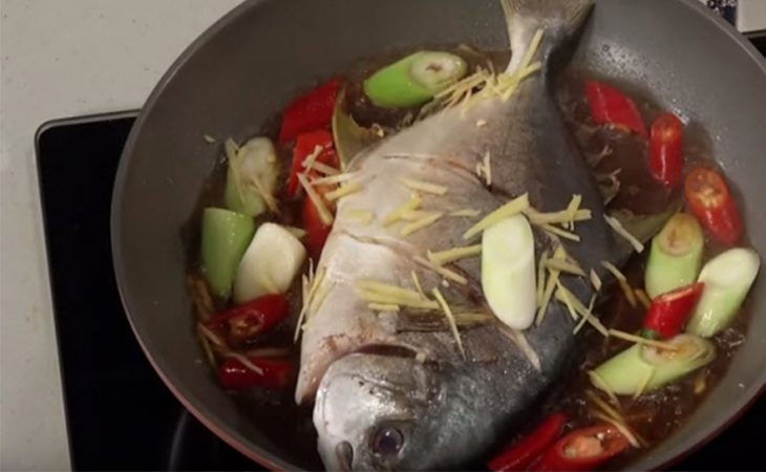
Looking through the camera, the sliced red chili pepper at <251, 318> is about 813 millimeters away.
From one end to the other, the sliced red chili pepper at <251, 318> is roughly 35 millimeters.
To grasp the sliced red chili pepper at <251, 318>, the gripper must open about 15 millimeters.
